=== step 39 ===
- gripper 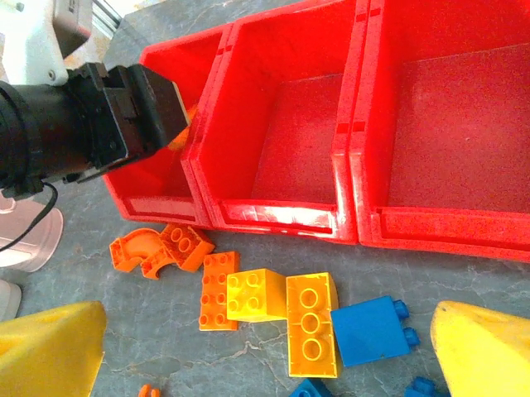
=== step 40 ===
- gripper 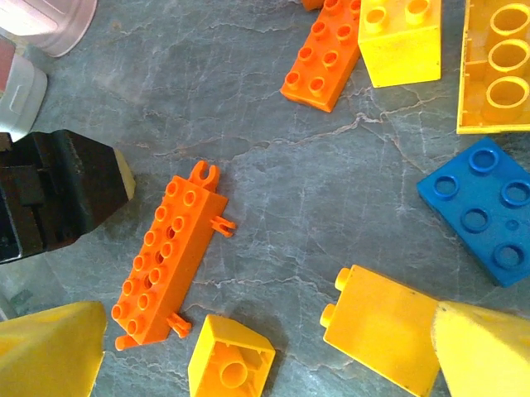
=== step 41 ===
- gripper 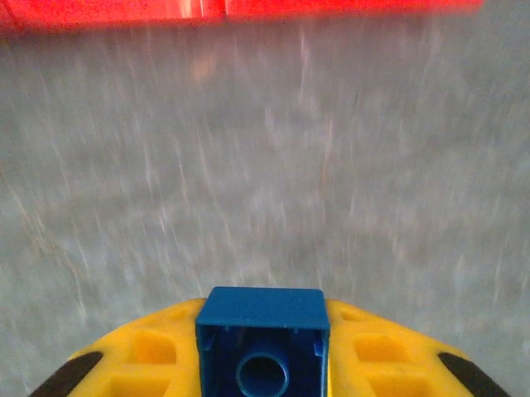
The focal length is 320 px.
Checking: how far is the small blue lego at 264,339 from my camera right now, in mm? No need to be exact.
About 71 mm
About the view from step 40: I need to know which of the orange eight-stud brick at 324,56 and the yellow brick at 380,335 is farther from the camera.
The orange eight-stud brick
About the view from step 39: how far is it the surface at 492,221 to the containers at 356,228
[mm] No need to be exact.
About 74 mm
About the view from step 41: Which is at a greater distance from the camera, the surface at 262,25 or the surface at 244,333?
The surface at 262,25
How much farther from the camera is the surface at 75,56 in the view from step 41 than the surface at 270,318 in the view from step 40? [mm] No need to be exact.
39 mm
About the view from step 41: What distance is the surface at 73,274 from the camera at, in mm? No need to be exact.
About 199 mm
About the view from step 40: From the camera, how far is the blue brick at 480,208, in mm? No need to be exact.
About 116 mm
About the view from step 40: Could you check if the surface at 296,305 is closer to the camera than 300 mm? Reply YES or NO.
YES
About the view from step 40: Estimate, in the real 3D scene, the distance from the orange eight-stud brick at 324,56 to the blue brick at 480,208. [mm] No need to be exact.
About 108 mm
